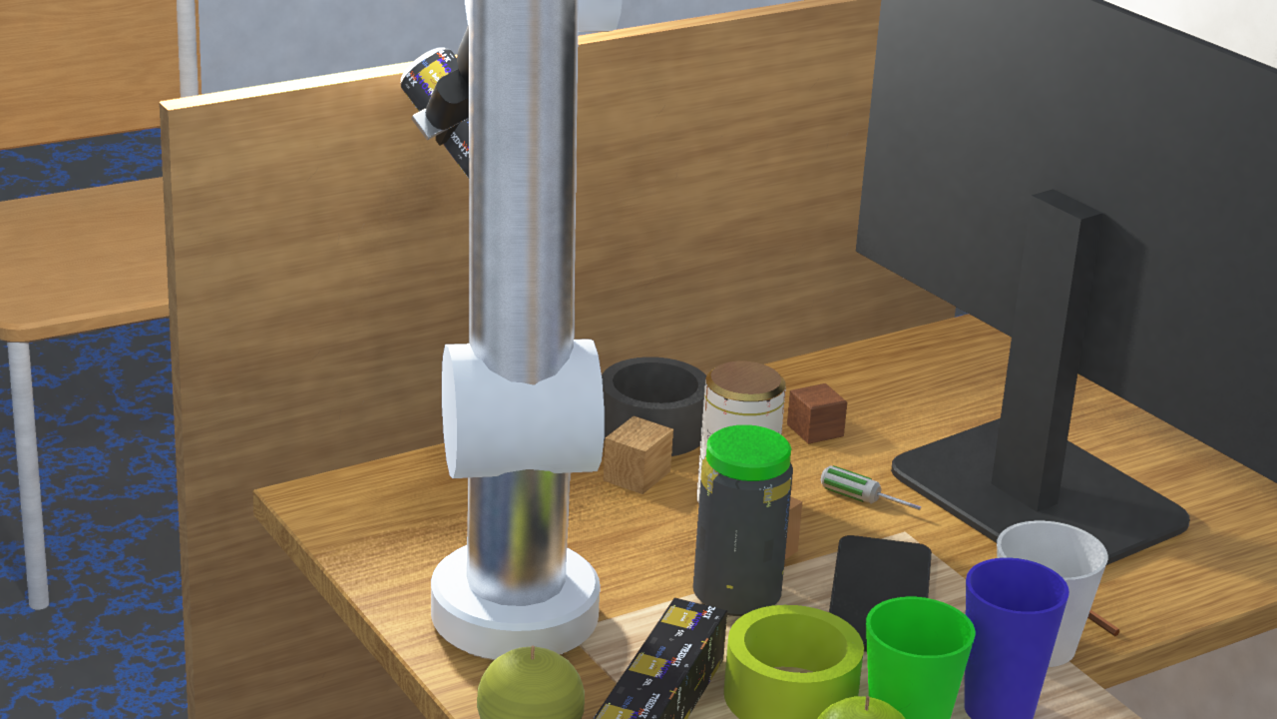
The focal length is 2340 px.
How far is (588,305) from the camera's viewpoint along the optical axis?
224.7 cm

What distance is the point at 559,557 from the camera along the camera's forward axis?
1766mm

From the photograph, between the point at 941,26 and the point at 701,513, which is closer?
the point at 701,513

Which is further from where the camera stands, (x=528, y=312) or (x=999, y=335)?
(x=999, y=335)

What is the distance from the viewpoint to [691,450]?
6.760 ft

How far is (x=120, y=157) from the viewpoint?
191.15 inches

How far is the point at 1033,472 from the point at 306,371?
0.650 meters

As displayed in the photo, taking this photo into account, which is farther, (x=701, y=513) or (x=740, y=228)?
(x=740, y=228)

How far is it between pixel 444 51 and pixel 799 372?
47.5cm

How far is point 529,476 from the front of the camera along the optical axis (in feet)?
5.618

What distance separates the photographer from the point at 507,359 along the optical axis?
1677mm

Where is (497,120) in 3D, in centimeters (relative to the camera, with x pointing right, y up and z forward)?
(-9.8, 16.5, 162.4)

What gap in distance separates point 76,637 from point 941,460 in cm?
169.2

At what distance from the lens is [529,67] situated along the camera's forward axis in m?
1.608

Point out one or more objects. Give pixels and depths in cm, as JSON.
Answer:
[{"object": "block", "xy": [638, 454], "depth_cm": 197.6}, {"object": "cube", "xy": [816, 413], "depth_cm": 206.9}]

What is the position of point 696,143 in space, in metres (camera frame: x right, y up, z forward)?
(0.056, 0.206, 2.233)

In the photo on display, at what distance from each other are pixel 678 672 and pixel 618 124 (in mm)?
665

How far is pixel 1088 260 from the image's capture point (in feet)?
6.171
